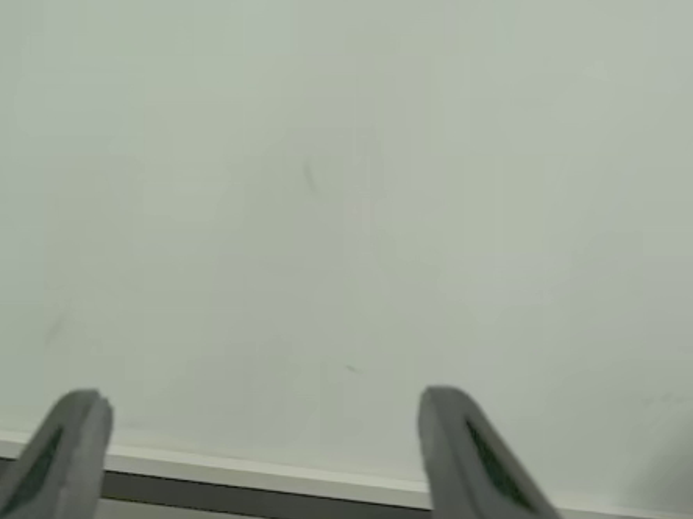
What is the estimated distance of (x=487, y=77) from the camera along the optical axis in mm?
617

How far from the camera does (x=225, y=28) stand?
57.9 cm

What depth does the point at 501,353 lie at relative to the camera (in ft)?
2.379

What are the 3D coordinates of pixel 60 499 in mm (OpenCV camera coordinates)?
(-33, 28, 82)

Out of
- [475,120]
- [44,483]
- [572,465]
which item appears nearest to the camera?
[44,483]

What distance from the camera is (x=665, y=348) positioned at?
0.739 m

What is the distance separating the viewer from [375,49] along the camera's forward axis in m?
0.598

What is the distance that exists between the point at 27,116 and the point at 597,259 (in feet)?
1.607

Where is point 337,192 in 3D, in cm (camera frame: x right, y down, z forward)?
(-0.9, -5.4, 64.2)

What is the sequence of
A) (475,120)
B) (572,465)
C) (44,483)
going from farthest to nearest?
(572,465) → (475,120) → (44,483)

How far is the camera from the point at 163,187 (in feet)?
2.046

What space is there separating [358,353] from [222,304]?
13.5cm

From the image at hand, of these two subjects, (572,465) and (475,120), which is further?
(572,465)

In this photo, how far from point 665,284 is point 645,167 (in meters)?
0.114

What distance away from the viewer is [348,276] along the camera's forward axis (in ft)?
2.215

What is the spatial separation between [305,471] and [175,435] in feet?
0.453

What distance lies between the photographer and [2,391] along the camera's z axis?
0.689 meters

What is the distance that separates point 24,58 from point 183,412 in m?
0.348

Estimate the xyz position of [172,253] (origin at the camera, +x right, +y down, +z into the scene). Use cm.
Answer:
(-15.0, -0.6, 64.8)

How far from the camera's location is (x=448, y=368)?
2.378 ft

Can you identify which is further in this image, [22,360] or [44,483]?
[22,360]

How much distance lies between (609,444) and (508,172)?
1.041ft
